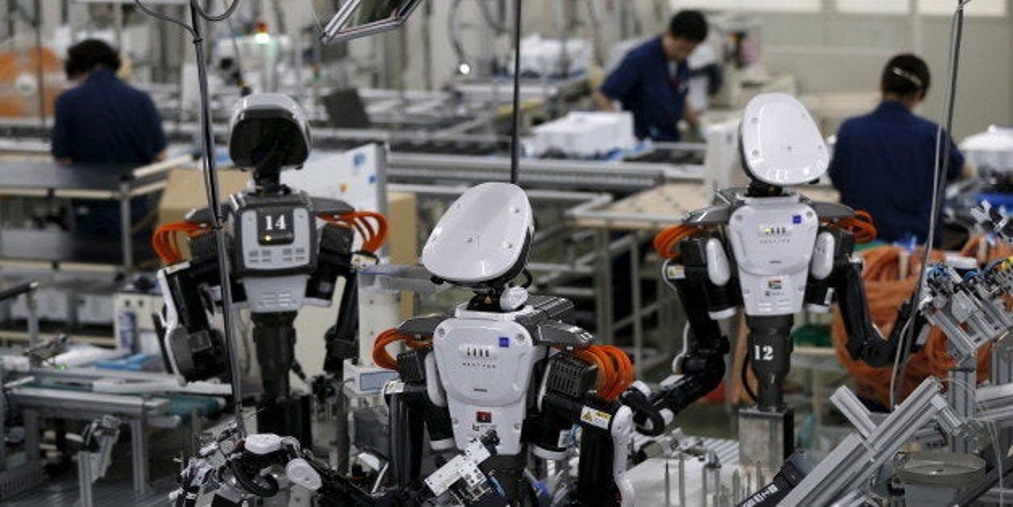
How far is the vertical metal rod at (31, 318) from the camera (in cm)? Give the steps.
Edge pixels: (31, 282), (33, 347)
Physical size ~ 24.2 cm
Apparent size = sqrt((33 - 31)**2 + (347 - 282)**2) = 65 px
Focal length ~ 3130 px
Distance from the camera = focal length * physical size / apparent size = 3130 * 24.2 / 65 = 1165.3 cm
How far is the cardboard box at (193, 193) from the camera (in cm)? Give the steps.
Edge pixels: (157, 213), (249, 175)
Physical size ~ 41.3 cm
Apparent size = sqrt((249 - 157)**2 + (213 - 175)**2) = 100 px
Distance from the camera = focal length * physical size / apparent size = 3130 * 41.3 / 100 = 1292.7 cm
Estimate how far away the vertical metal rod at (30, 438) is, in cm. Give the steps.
Edge pixels: (30, 408), (33, 462)
Physical size ~ 19.2 cm
Apparent size = sqrt((33 - 30)**2 + (462 - 408)**2) = 54 px
Distance from the camera = focal length * physical size / apparent size = 3130 * 19.2 / 54 = 1112.9 cm
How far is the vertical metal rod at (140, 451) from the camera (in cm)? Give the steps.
Edge pixels: (137, 418), (142, 493)
Physical size ~ 26.1 cm
Apparent size = sqrt((142 - 137)**2 + (493 - 418)**2) = 75 px
Distance from the camera = focal length * physical size / apparent size = 3130 * 26.1 / 75 = 1089.2 cm
